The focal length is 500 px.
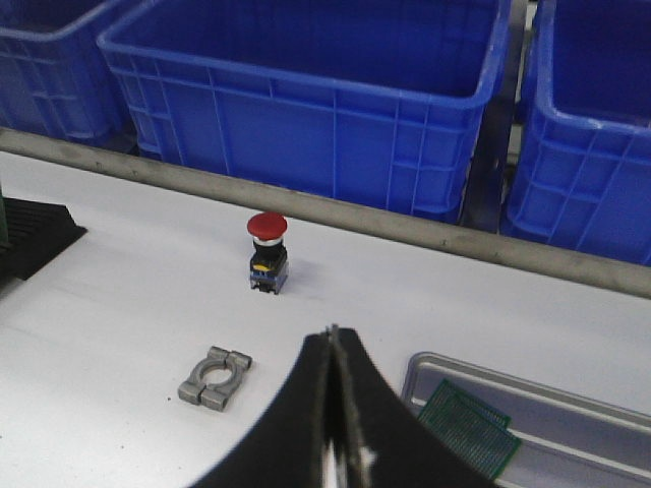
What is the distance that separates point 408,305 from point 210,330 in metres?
0.195

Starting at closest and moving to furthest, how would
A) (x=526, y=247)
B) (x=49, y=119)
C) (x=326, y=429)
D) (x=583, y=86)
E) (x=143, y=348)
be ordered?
(x=326, y=429) → (x=143, y=348) → (x=526, y=247) → (x=49, y=119) → (x=583, y=86)

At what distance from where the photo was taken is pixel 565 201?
0.496m

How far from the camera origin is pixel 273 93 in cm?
51.8

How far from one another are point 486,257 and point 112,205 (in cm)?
45.2

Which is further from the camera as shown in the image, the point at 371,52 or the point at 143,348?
the point at 371,52

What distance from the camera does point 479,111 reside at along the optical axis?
18.92 inches

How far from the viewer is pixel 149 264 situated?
53.9cm

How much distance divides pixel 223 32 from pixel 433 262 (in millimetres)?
501

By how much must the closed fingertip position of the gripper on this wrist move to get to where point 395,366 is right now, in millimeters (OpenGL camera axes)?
(61, -86, -325)

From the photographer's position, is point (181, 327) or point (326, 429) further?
point (181, 327)

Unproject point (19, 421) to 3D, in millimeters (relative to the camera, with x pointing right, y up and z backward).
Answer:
(-233, -146, -389)

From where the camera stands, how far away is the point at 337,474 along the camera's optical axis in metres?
0.098

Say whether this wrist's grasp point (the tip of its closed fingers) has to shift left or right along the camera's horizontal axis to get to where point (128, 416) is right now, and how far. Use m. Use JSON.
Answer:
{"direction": "left", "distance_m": 0.155}

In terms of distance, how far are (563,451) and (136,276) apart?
418 mm

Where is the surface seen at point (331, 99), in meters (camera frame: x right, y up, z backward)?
(0.009, 0.134, -0.502)

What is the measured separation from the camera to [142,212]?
0.614 m

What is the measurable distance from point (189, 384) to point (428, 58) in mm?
577

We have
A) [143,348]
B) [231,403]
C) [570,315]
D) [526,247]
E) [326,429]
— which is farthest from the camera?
[526,247]

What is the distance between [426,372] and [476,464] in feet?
0.275

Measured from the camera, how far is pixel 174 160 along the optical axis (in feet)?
2.106

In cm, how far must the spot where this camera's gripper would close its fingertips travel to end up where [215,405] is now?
31.1

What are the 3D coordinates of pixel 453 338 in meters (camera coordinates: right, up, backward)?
(0.122, -0.099, -0.471)

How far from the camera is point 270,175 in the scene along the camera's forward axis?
1.985 ft

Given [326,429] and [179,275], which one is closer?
[326,429]

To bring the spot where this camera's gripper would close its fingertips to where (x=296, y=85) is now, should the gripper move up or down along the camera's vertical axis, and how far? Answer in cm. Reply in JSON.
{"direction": "up", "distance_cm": 18.0}

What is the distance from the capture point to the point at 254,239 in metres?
0.476
